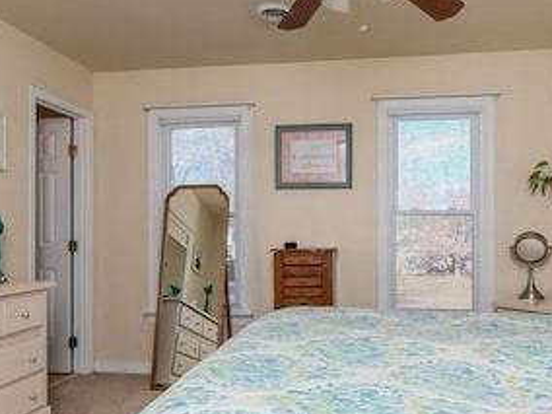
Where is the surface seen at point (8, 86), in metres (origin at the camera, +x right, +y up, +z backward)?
(-1.64, 0.74, -3.26)

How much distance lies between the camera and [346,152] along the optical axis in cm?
376

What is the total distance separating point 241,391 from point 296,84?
301cm

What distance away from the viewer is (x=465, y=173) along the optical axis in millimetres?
3660

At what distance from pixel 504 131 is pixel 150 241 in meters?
2.82

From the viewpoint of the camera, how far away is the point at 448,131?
12.1 ft

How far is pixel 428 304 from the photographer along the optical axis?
3678 millimetres

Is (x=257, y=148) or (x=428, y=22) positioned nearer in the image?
(x=428, y=22)

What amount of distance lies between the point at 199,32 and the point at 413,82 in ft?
5.13

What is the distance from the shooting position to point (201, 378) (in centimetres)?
130

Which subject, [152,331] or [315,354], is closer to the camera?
[315,354]

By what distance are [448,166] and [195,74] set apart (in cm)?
208

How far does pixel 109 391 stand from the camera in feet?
11.9

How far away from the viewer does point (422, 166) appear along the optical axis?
373 centimetres

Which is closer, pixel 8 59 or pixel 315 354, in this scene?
pixel 315 354

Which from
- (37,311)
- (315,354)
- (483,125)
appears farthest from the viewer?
(483,125)

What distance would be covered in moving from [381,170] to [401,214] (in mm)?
375

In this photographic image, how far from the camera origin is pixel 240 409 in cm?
106

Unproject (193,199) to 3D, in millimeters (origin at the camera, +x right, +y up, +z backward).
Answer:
(-614, 54, -3901)

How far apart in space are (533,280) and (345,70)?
6.74 ft

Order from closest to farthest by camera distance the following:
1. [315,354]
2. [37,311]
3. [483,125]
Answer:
[315,354] → [37,311] → [483,125]

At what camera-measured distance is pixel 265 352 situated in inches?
60.4

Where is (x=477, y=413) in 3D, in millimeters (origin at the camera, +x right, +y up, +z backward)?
(432, -440, -1025)
